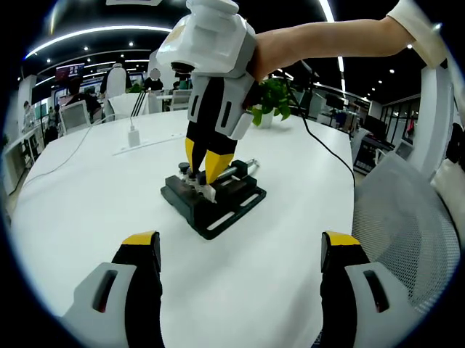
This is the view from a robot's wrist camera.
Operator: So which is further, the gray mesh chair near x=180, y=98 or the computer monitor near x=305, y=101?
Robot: The gray mesh chair
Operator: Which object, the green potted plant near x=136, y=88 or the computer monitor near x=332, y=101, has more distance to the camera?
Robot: The computer monitor
